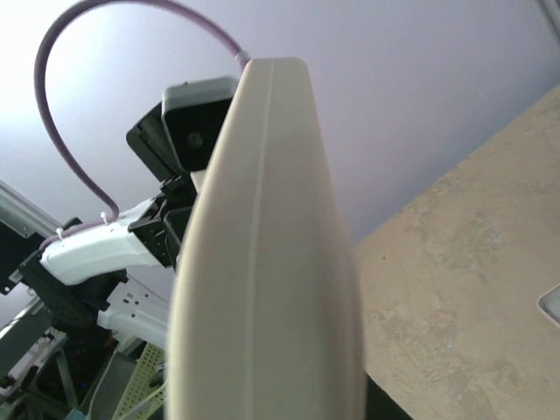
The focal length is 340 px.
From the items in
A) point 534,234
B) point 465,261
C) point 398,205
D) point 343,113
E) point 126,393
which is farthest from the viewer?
point 126,393

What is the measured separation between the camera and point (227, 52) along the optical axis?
62.8 centimetres

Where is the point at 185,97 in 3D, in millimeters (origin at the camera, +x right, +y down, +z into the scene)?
(-49, -57, 177)

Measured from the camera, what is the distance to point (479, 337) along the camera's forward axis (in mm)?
412

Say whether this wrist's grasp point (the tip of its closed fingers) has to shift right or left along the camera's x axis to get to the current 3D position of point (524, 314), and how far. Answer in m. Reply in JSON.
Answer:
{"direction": "right", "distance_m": 0.282}

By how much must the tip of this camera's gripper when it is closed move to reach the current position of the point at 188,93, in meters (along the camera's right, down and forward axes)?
(-0.048, -0.093, 0.083)

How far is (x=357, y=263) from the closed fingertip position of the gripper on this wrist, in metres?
0.62

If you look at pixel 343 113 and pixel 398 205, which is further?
pixel 398 205

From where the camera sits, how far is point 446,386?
15.74 inches

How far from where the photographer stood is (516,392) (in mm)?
346

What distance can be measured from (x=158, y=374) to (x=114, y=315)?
0.56 metres

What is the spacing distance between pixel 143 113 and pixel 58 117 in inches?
6.64

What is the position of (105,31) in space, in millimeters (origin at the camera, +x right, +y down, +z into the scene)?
(-313, -316, 607)

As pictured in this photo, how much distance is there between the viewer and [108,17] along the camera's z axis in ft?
1.96

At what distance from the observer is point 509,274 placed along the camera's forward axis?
439mm

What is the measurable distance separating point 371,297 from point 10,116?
768 millimetres

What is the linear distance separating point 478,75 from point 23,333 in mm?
1147

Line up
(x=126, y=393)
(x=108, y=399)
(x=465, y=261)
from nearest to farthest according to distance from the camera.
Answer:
(x=465, y=261) < (x=126, y=393) < (x=108, y=399)

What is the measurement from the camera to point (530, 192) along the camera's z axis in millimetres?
505

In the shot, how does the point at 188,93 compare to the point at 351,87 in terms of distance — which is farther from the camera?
the point at 351,87

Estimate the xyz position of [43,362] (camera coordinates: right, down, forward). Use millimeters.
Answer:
(-2055, 1341, 2939)

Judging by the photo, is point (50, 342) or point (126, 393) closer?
point (126, 393)

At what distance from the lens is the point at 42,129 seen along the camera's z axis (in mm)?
676

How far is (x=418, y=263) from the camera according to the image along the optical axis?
570mm

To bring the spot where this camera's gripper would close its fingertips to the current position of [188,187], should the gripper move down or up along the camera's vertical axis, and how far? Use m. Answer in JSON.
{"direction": "up", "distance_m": 0.051}

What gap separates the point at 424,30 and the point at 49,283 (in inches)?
28.47

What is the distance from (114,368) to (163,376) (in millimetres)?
214
